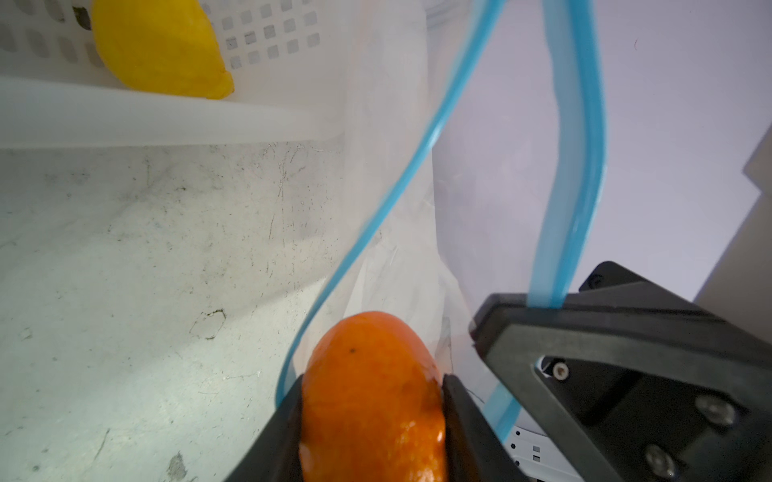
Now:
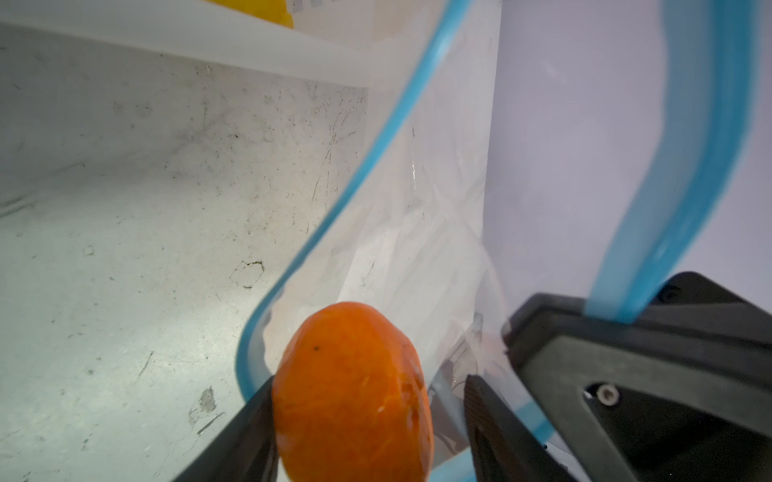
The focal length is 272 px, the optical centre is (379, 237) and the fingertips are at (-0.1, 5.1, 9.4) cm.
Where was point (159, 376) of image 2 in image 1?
[119, 453]
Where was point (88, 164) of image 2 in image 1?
[19, 242]
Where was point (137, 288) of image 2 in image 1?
[86, 363]
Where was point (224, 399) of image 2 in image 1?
[196, 462]
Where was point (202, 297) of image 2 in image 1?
[161, 358]
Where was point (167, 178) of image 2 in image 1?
[112, 242]
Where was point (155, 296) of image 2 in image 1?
[107, 367]
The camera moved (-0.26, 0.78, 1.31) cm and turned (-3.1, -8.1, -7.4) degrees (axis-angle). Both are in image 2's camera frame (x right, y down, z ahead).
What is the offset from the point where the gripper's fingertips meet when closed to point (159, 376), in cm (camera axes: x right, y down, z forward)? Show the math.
In image 1: (119, 453)
Lens distortion: small
With the camera's turn undone = (119, 453) rotated by (3.1, 8.1, 7.4) degrees = (171, 380)
Disparity in x = 171 − 159 = 12 px
Pixels from centre = 171 − 379 = -208 px
Depth = (focal length × move right − pixels from centre × move ahead) ÷ disparity = (272 × (-0.26) − (-208) × 1.31) ÷ 12 = (-70.72 − (-272.48)) ÷ 12 = 201.76 ÷ 12 = 16.8 cm
Right of the camera ≈ -13.6 cm
Down from the camera ≈ 8.0 cm
From the fingertips = (right, down, depth) − fingertips = (-13.6, 8.0, 16.8) − (-0.1, 5.1, 9.4) = (-13.5, 2.9, 7.4) cm
Between the fingers? no
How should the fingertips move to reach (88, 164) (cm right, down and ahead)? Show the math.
In image 1: (19, 242)
Lens distortion: small, but non-square pixels can throw off triangulation
Depth by eye ≈ 12.9 cm
Right of the camera ≈ -13.9 cm
Down from the camera ≈ -3.3 cm
From the fingertips = (right, down, depth) − fingertips = (-13.9, -3.3, 12.9) − (-0.1, 5.1, 9.4) = (-13.8, -8.4, 3.5) cm
Between the fingers? no
